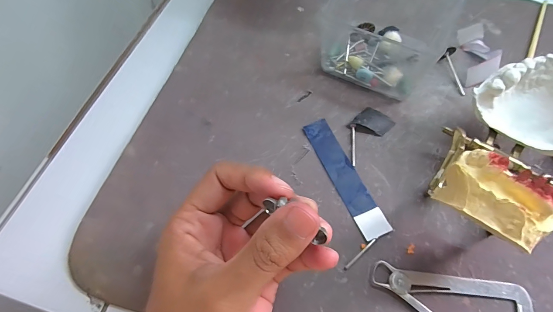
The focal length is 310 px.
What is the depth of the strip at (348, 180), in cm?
23.7
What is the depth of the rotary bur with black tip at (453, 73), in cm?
28.6
